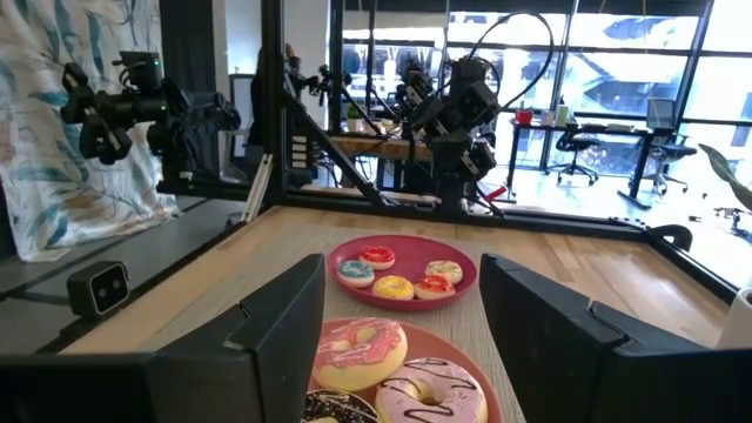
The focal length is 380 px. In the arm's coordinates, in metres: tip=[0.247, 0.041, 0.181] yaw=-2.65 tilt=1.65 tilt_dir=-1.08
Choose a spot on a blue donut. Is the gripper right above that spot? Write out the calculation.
Blue donut: pixel (354, 269)
Where the gripper would land: below the image
Offset right in the image ≈ -0.035 m
Offset up in the image ≈ 0.368 m
Image right, in the arm's axes = (cos(yaw), sin(yaw)) = (cos(-2.65), sin(-2.65)) = (-0.882, -0.472)
Image up, in the arm's axes = (-sin(yaw), cos(yaw)) = (0.472, -0.882)
Move = offset right × image right + offset up × image up = -0.035 × (-0.882, -0.472) + 0.368 × (0.472, -0.882) = (0.205, -0.308) m
New position = tip + move = (0.247, 0.041) + (0.205, -0.308) = (0.452, -0.267) m
Length of the move = √(0.205² + (-0.308)²) = 0.370 m
Lined up (within 0.02 m)? 0.370 ≥ 0.02, so no
